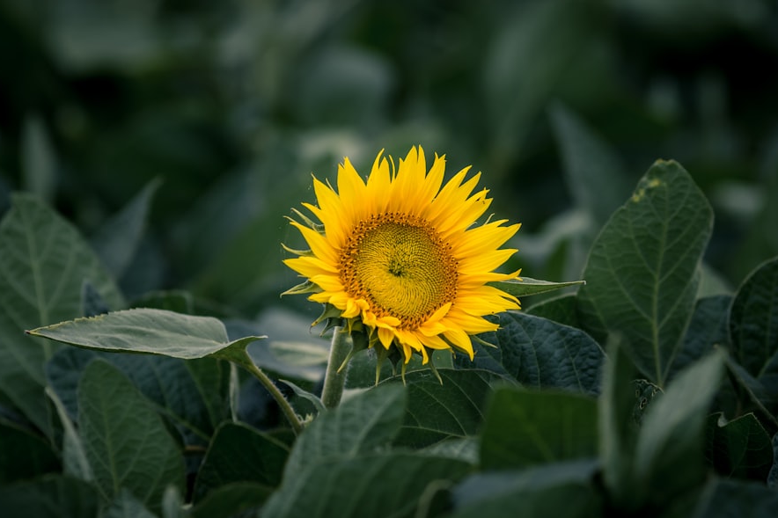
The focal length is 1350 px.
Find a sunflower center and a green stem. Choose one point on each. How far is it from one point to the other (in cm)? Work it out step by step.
Sunflower center: at (399, 267), depth ≈ 73.7 cm
Green stem: at (335, 368), depth ≈ 72.2 cm
Gap in the image plane ≈ 6.4 cm
Depth gap = 73.7 - 72.2 = 1.5 cm
Total distance = √(gap in the image plane² + depth gap²) = √(6.4² + 1.5²) = 6.6 cm
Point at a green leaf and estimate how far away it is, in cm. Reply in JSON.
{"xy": [30, 301], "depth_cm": 87.6}
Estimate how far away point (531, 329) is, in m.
0.757
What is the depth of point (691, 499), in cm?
64.1
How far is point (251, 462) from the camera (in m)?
0.723
